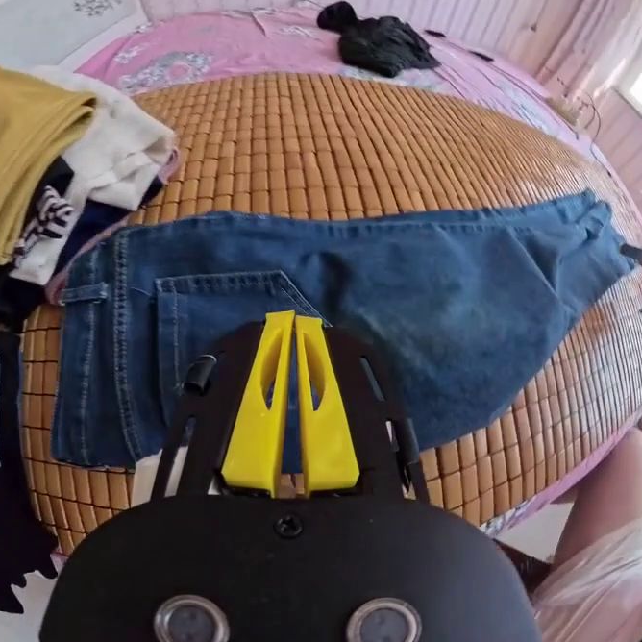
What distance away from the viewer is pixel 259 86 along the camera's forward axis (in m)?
0.438

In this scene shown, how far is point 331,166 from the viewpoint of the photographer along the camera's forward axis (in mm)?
363

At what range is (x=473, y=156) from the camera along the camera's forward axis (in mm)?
446

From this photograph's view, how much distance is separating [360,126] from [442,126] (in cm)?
21.3

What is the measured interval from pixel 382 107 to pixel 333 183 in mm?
304

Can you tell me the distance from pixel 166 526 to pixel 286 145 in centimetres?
45.9

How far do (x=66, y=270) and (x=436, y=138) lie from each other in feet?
2.164

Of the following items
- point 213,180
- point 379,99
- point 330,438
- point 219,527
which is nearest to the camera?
point 219,527

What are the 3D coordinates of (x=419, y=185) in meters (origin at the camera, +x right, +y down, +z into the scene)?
(0.158, -0.209, 0.379)

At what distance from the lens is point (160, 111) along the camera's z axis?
0.392 meters

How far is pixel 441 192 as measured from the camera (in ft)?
1.255

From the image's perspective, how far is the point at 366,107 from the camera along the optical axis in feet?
1.478

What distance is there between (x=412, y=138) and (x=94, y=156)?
50.8 centimetres

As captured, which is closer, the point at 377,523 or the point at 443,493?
the point at 377,523

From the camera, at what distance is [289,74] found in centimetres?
47.2

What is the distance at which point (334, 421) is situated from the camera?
76 mm

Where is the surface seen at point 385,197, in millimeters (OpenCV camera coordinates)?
(94, -174, 356)

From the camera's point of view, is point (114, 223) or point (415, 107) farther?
point (415, 107)

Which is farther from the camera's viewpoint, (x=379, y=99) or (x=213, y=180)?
(x=379, y=99)

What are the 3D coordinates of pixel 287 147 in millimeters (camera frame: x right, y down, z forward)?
(-48, -271, 369)

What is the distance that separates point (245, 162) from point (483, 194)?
0.408m

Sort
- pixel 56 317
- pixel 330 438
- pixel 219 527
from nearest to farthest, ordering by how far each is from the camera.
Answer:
pixel 219 527 → pixel 330 438 → pixel 56 317

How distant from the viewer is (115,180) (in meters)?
0.221
